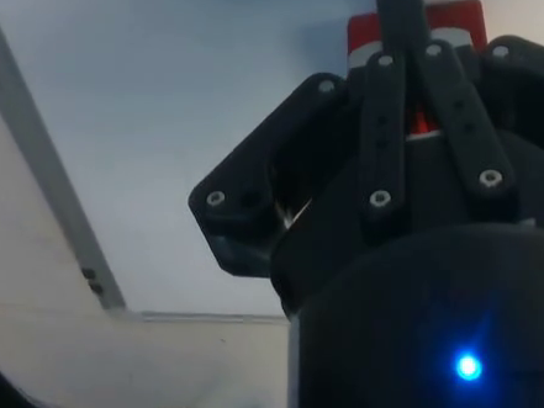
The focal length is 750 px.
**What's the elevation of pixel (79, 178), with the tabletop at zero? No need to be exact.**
0 inches

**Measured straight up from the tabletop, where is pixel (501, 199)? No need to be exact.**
5 inches

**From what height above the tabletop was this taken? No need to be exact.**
8 inches

